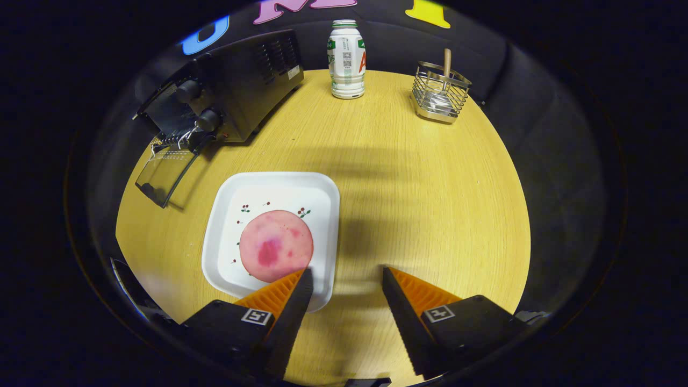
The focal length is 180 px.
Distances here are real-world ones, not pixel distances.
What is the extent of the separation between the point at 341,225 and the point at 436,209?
11.1cm

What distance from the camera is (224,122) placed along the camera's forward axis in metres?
0.171

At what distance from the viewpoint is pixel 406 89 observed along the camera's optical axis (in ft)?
1.008

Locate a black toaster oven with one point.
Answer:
(231, 96)

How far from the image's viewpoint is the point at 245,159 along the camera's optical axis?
221 mm

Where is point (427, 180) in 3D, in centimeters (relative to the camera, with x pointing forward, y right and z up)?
(20.2, 9.8, 2.8)

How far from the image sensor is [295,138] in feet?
0.770

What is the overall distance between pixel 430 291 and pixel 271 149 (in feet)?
0.865

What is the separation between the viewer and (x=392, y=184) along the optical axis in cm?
20.0

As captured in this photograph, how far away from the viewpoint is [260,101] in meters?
0.208

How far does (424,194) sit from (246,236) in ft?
0.698

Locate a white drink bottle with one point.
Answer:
[346, 59]

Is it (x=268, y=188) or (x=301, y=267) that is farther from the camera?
(x=268, y=188)

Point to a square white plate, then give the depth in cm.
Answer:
[322,204], 18.9 cm

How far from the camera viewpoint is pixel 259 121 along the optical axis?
0.752ft

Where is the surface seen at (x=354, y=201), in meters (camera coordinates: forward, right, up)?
(0.191, 0.006, -0.002)

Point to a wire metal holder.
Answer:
(441,94)

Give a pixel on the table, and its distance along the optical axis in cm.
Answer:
(430, 204), 18.9 cm

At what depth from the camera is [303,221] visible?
0.593 feet

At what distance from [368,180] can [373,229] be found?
0.066m

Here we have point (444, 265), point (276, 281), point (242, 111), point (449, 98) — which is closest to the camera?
point (276, 281)

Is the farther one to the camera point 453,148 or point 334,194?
point 453,148
